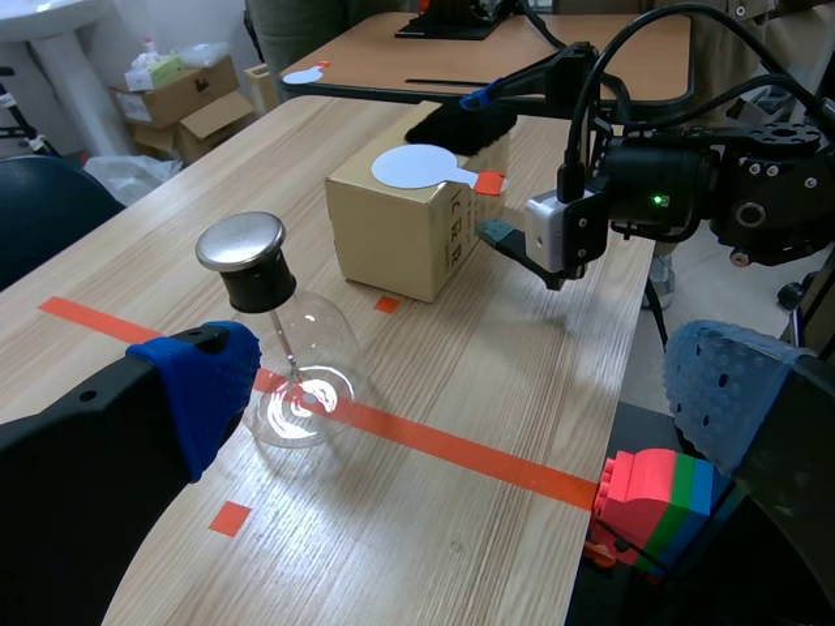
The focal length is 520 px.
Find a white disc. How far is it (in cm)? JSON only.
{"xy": [415, 166], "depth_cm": 42.0}
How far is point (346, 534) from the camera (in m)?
0.311
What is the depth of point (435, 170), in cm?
41.4
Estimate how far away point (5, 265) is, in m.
0.561
